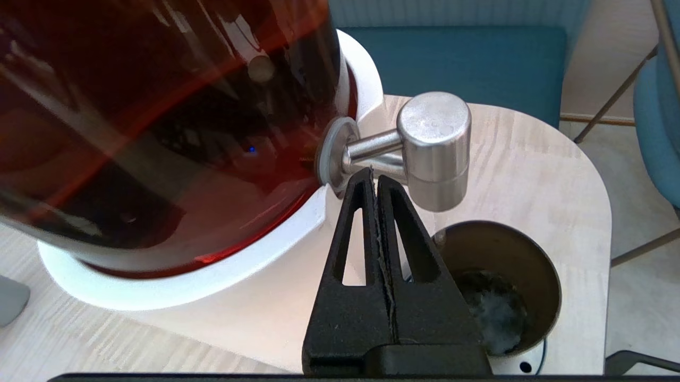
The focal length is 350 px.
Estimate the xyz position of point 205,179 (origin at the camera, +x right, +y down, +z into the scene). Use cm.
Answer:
(-4.9, -0.5, 12.5)

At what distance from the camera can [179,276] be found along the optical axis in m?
0.143

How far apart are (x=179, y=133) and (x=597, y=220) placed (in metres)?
0.390

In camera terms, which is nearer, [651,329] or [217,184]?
[217,184]

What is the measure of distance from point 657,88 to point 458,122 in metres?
0.992

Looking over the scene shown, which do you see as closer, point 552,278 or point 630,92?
point 552,278

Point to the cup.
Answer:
(499, 286)

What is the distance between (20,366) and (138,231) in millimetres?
475

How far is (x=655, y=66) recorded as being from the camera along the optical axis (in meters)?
0.839

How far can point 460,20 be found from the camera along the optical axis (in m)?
1.041

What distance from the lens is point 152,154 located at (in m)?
0.111

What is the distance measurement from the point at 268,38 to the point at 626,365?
0.926 m

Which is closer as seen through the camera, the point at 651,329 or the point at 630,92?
the point at 651,329

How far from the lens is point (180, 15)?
0.318 feet

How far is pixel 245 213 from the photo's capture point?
140 millimetres

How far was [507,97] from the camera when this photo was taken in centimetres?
86.4

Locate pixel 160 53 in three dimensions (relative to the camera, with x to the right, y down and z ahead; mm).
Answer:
(-51, -40, 98)

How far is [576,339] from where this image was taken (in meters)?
0.294
